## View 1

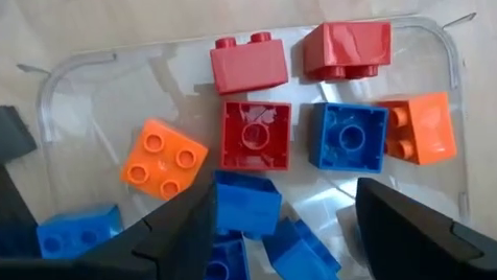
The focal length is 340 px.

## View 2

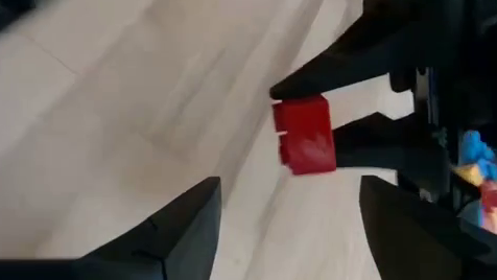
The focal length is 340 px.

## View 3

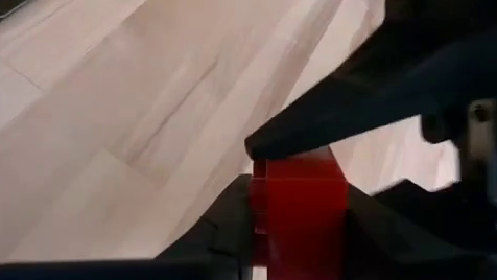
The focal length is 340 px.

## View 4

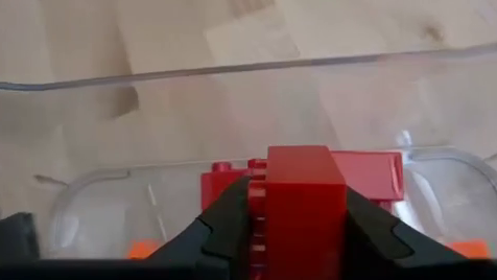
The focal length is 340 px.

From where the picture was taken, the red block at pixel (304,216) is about 7.7 centimetres away.
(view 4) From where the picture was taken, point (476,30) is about 18.0 centimetres away.
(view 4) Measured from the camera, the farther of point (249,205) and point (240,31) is point (240,31).
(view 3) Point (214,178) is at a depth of 25.5 centimetres.
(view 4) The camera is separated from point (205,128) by 18.5 centimetres.
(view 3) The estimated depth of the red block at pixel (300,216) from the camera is 8.1 centimetres.
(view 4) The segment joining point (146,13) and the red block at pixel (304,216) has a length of 18.0 centimetres.
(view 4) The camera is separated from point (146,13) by 20.9 centimetres.
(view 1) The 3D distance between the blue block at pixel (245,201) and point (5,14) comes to 15.0 centimetres.
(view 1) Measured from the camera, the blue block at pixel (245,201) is 15.1 centimetres away.
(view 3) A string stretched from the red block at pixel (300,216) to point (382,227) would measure 1.9 centimetres.
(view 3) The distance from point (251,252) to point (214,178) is 17.7 centimetres.
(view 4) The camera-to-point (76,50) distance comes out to 20.9 centimetres.
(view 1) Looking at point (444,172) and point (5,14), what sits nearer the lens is point (5,14).
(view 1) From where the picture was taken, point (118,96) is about 17.6 centimetres away.
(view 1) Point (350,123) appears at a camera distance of 16.6 centimetres.
